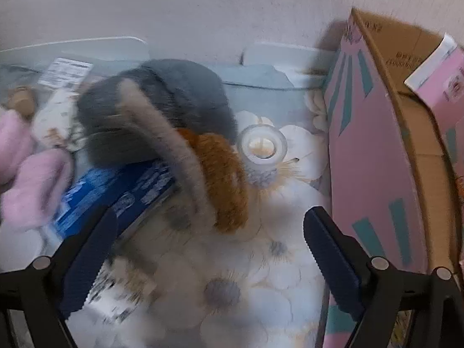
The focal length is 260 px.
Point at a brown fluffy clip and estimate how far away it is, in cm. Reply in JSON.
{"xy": [220, 184], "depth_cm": 14.3}
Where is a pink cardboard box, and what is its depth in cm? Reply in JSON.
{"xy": [395, 168], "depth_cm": 11.5}
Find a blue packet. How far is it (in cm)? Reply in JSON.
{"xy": [121, 196], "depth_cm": 17.5}
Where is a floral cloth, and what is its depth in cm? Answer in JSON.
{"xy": [250, 292], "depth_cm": 15.9}
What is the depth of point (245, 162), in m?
0.21
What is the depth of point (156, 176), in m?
0.18
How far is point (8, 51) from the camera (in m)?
0.26
